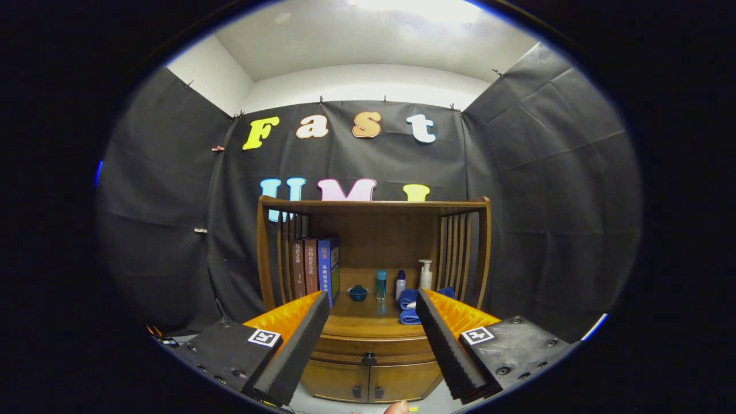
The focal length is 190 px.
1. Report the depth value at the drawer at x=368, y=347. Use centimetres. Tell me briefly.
36.1 centimetres or so.
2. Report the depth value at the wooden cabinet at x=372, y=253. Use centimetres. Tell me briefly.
73.9 centimetres or so.
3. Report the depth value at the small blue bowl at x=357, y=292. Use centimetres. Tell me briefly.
62.4 centimetres or so.
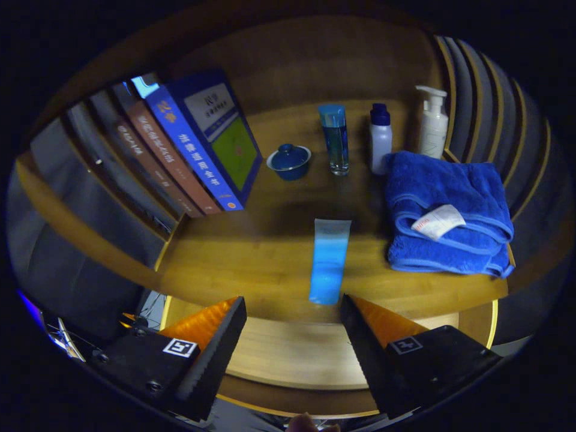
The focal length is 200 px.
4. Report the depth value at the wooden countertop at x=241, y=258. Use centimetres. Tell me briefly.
27.4 centimetres or so.
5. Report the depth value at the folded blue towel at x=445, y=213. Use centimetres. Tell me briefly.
14.9 centimetres or so.
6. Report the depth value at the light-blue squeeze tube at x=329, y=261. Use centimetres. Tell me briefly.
23.8 centimetres or so.
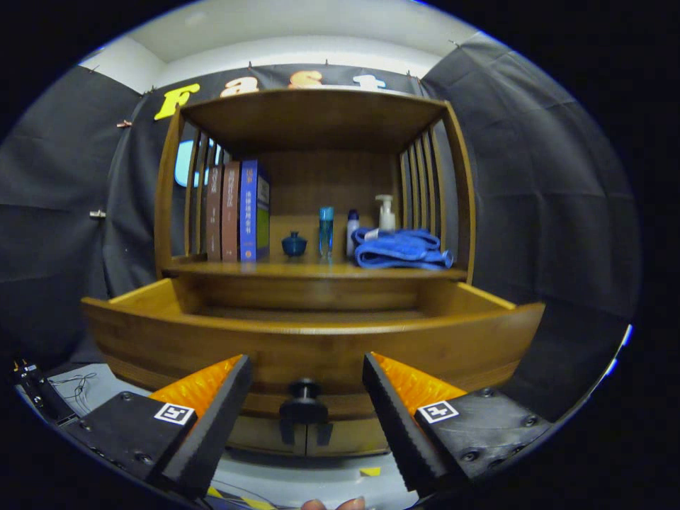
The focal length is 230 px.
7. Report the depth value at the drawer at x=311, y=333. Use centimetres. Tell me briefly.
15.6 centimetres or so.
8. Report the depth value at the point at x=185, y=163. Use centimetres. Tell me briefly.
89.8 centimetres or so.
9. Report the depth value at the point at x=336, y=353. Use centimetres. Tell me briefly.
16.0 centimetres or so.
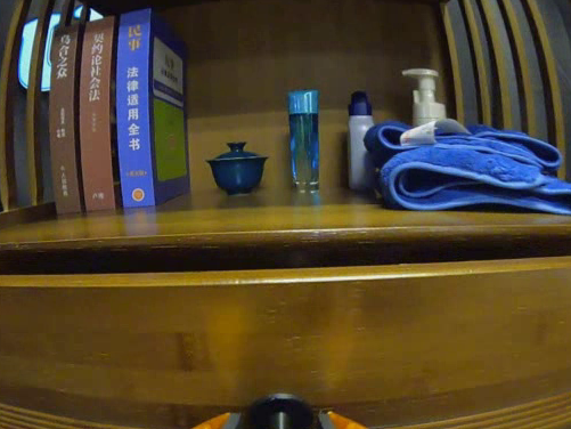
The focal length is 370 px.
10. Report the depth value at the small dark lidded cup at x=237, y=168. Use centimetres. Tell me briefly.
44.5 centimetres or so.
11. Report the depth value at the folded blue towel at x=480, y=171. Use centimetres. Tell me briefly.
24.6 centimetres or so.
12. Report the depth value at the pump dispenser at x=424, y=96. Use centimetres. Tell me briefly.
43.5 centimetres or so.
